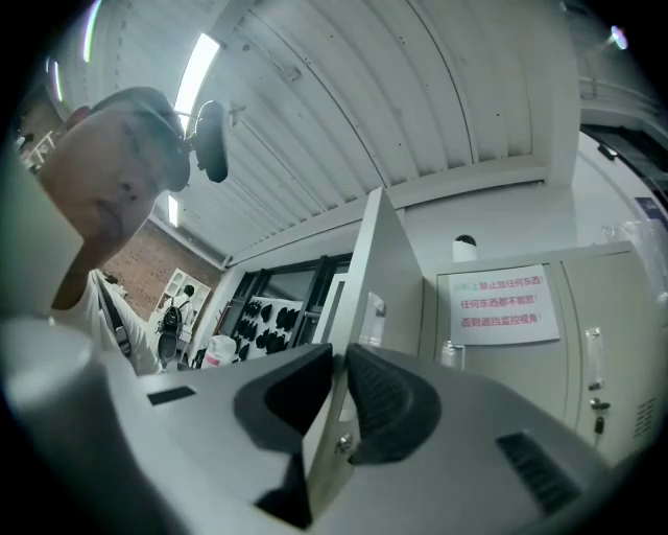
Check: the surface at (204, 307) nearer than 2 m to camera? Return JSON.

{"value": false}

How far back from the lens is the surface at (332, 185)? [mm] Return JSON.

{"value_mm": 1382}

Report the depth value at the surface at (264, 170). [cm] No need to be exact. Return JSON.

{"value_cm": 139}

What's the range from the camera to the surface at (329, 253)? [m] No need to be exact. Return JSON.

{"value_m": 1.83}

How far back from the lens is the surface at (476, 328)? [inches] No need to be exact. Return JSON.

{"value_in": 9}

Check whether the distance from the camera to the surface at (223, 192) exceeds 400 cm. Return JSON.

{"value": false}

